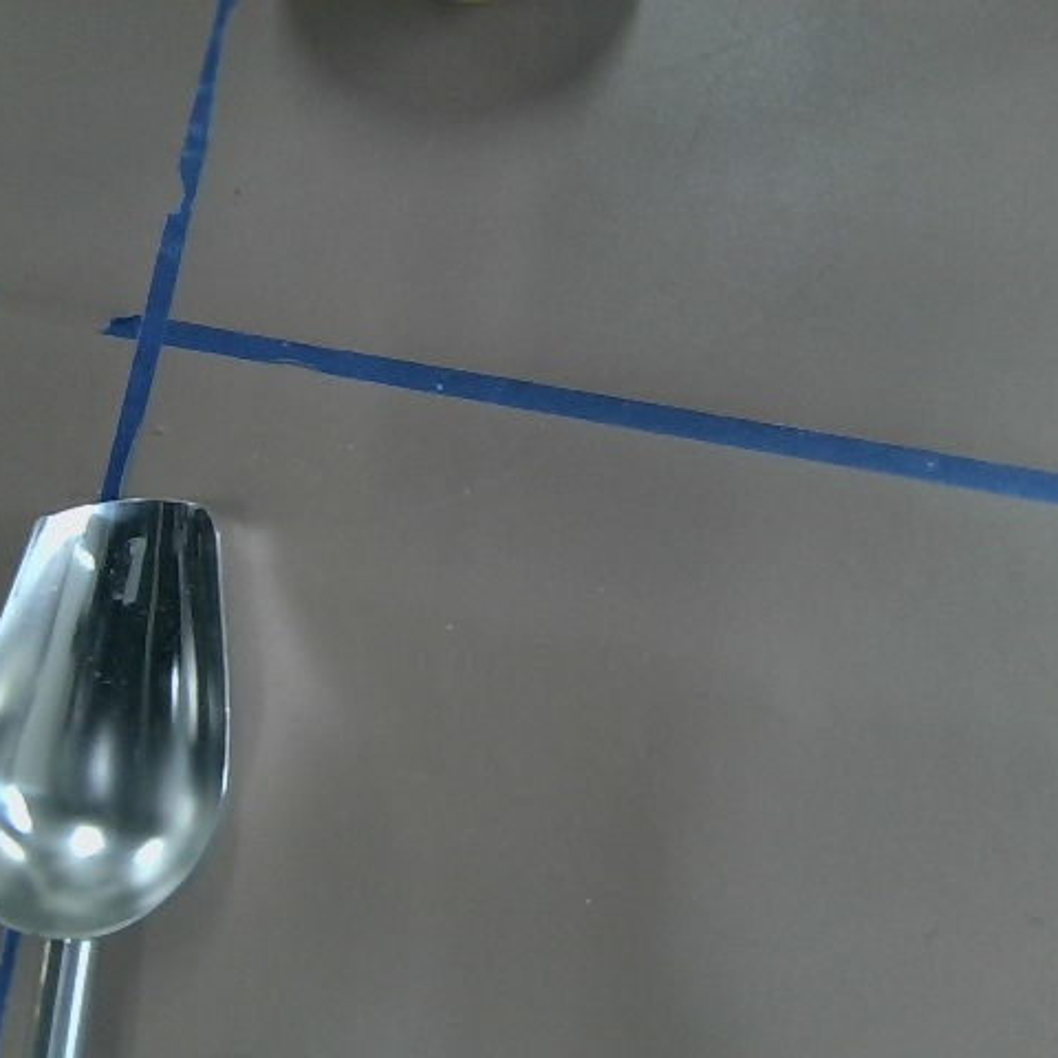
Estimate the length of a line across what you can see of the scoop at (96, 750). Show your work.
Real span: about 15.3 cm
Edges: (28, 933), (189, 504)
Span in pixels = sqrt((189 - 28)^2 + (933 - 504)^2) = 458 px
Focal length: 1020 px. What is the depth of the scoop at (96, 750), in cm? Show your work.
Distance = focal length * real span / span in pixels = 1020 * 15.3 / 458 = 34.1 cm
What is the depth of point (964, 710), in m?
0.334
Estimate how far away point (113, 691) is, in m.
0.351
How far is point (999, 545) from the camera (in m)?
0.337
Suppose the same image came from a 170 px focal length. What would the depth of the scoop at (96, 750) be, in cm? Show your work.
Distance = focal length * real span / span in pixels = 170 * 15.3 / 458 = 5.7 cm
